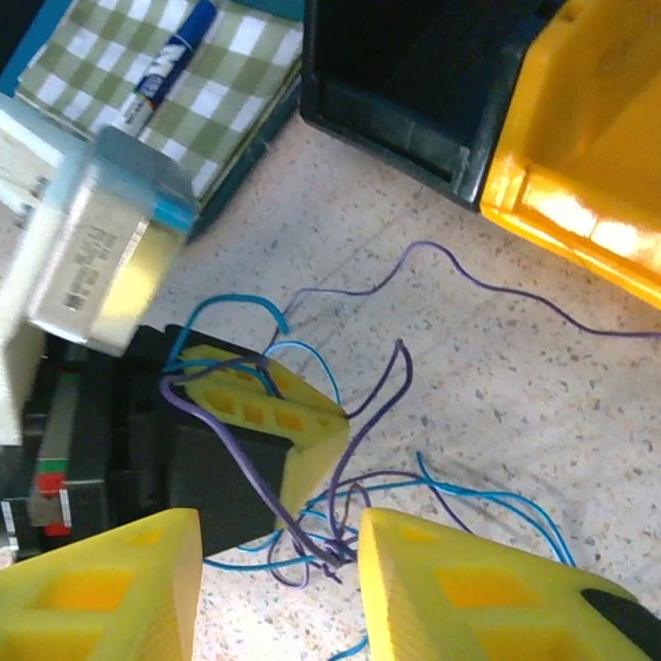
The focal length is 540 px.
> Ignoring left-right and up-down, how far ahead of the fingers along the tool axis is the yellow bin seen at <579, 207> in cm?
approximately 13.0 cm
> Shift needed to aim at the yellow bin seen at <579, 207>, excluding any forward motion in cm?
11.2 cm right / 2.8 cm up
